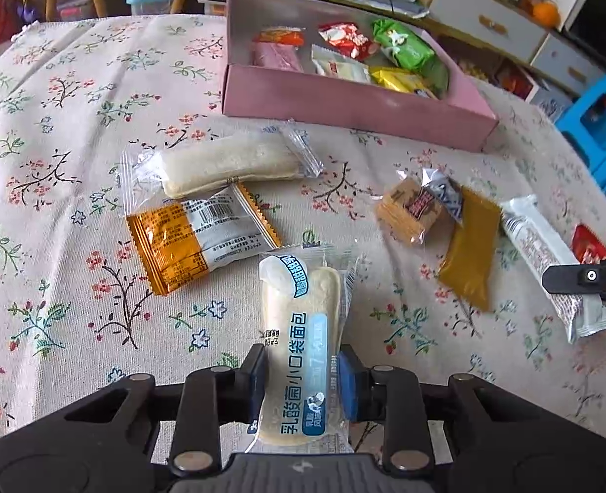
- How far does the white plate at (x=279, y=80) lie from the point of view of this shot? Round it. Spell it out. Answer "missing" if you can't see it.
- missing
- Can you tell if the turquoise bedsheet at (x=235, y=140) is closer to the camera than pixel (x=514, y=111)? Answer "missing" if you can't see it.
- missing
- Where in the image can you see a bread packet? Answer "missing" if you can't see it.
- (x=302, y=350)
